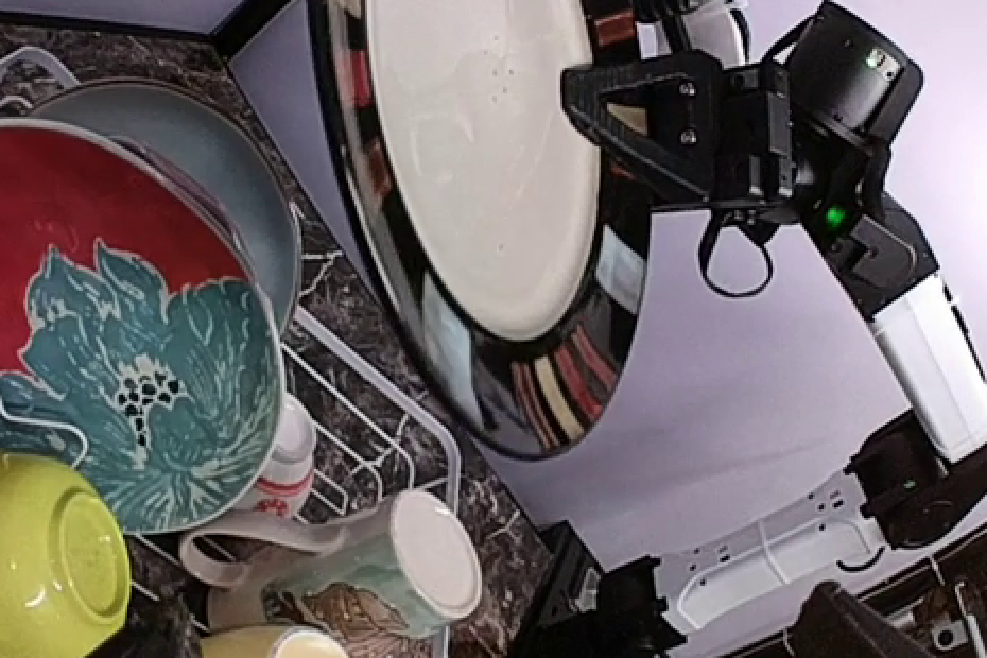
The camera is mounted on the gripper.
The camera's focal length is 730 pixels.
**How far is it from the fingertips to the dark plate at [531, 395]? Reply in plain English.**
Right now, the dark plate is 11.0 cm from the gripper tips.

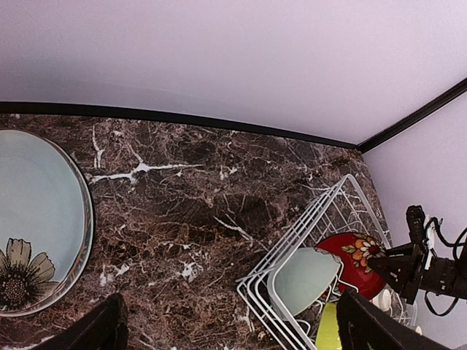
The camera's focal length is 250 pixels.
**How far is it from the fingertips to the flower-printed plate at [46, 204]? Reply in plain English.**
Right now, the flower-printed plate at [46, 204] is 22.9 cm from the gripper tips.

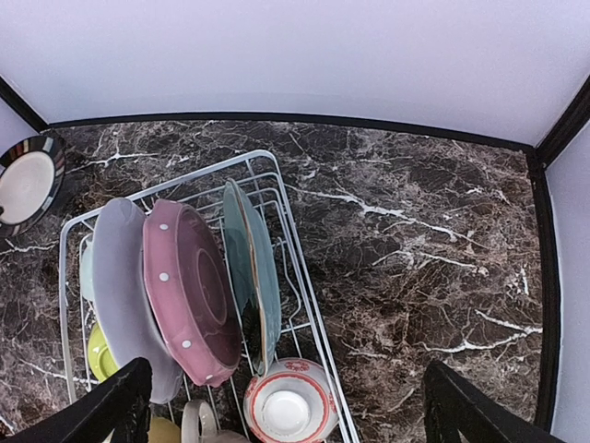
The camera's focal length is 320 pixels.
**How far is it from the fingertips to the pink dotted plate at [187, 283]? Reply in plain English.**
Right now, the pink dotted plate at [187, 283] is 16.4 cm from the gripper tips.

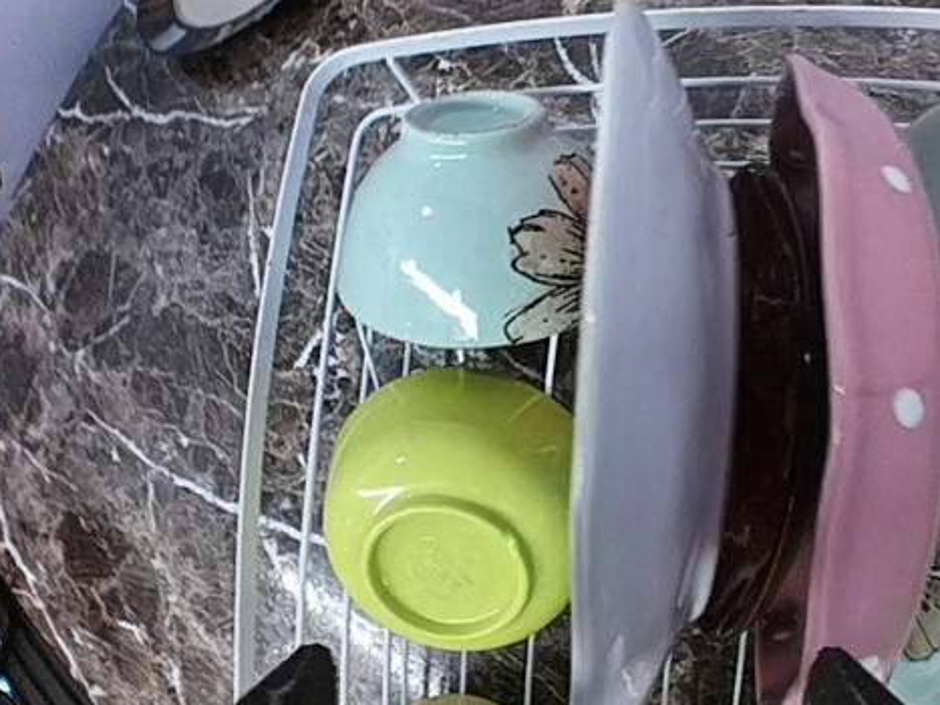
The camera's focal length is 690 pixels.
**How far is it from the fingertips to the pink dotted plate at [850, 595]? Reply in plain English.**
Right now, the pink dotted plate at [850, 595] is 5.3 cm from the gripper tips.

